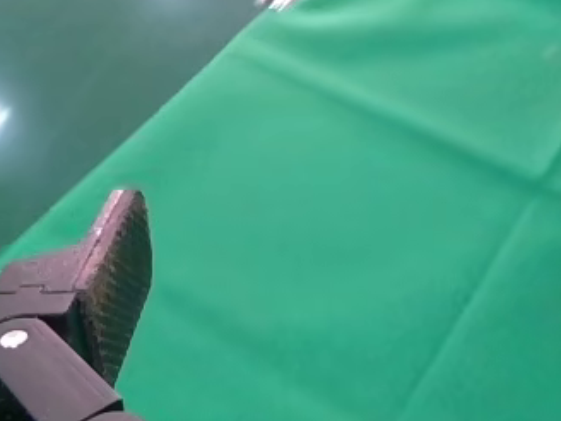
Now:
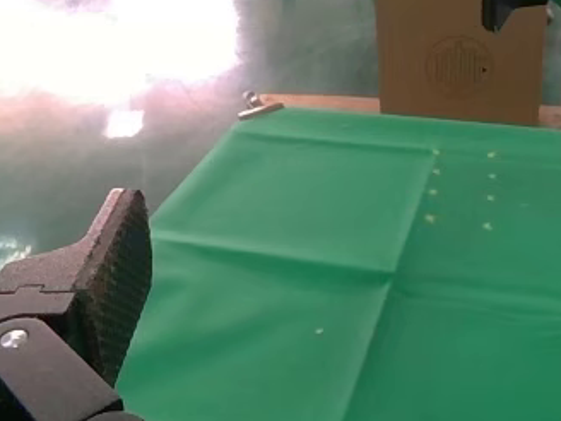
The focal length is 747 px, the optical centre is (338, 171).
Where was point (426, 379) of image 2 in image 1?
out of view
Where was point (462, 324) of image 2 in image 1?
out of view
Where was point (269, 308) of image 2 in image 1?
[501, 19]
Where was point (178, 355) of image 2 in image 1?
[408, 42]
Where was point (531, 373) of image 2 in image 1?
out of view
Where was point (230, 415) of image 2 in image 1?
[454, 107]
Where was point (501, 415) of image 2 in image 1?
out of view
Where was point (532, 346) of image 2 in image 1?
out of view
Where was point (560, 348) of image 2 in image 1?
out of view
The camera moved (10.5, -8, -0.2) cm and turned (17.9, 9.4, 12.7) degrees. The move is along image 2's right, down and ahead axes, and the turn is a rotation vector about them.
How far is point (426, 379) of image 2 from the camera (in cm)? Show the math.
Match in image 1: out of view, so can't triangulate
Depth ≈ 74.2 cm
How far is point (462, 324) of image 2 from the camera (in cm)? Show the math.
Match in image 1: out of view, so can't triangulate
Depth ≈ 80.8 cm
